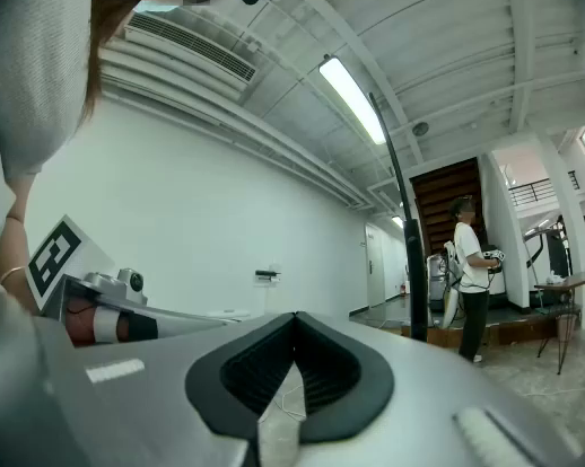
| camera-nearest of the spot at pixel (249,279) and the spot at pixel (156,270) | The spot at pixel (156,270). |
| camera-nearest of the spot at pixel (216,206) and the spot at pixel (354,150) | The spot at pixel (216,206). |
| camera-nearest of the spot at pixel (183,238) and the spot at pixel (383,219) | The spot at pixel (183,238). |
| depth of the spot at pixel (335,176) | 2.35 metres. |
| Distance (the spot at pixel (156,270), the spot at pixel (183,238)) | 0.34 metres. |
